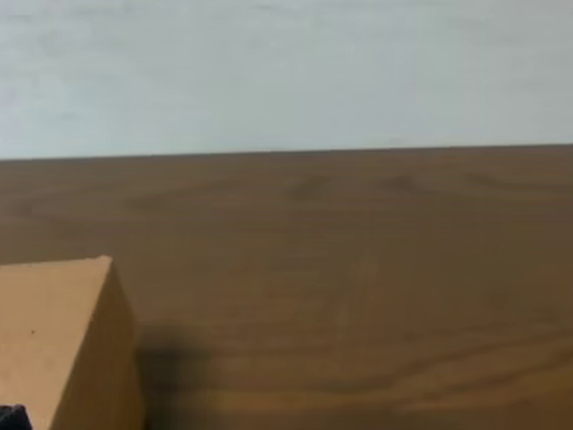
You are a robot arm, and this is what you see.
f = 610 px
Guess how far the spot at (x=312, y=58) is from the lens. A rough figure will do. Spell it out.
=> fifty-eight centimetres
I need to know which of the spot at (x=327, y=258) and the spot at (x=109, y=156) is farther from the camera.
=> the spot at (x=109, y=156)
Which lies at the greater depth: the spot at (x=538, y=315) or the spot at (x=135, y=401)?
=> the spot at (x=538, y=315)
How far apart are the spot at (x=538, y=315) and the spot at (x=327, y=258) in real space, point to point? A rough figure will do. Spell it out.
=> fifteen centimetres
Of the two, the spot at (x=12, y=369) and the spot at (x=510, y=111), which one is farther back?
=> the spot at (x=510, y=111)
